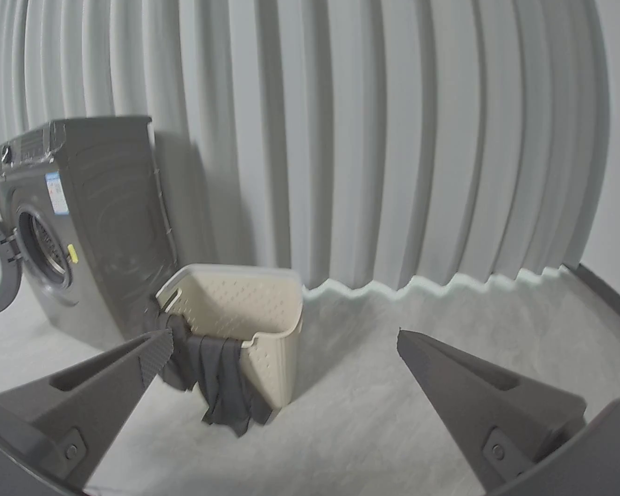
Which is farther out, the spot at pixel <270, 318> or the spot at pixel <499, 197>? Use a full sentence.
Of the spot at pixel <270, 318> and the spot at pixel <499, 197>, the camera is farther from the spot at pixel <499, 197>.
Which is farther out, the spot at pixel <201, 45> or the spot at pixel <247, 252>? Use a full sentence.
Of the spot at pixel <201, 45> and the spot at pixel <247, 252>, the camera is farther from the spot at pixel <247, 252>.
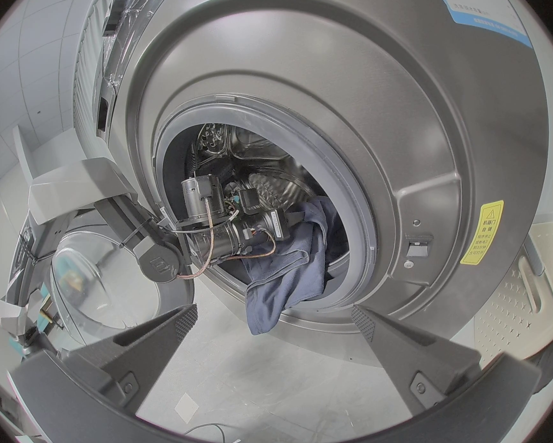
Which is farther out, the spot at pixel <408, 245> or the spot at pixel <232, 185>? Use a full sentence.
Of the spot at pixel <408, 245> and the spot at pixel <232, 185>, the camera is farther from the spot at pixel <232, 185>.
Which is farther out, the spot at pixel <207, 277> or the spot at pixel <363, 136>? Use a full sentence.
Of the spot at pixel <207, 277> and the spot at pixel <363, 136>, the camera is farther from the spot at pixel <207, 277>.
